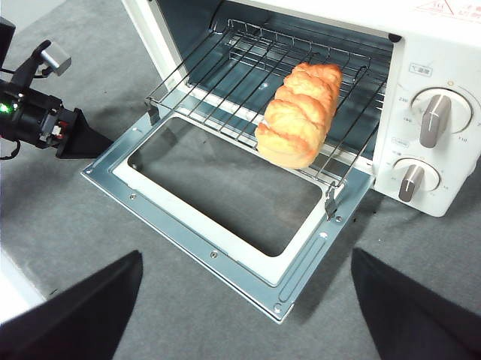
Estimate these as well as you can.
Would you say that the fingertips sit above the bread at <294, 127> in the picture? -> no
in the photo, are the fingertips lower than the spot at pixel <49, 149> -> yes
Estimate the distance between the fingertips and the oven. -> about 25.7 cm
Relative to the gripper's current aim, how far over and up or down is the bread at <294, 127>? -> 4.0 cm to the right, then 1.0 cm up
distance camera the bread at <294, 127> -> about 28.2 cm
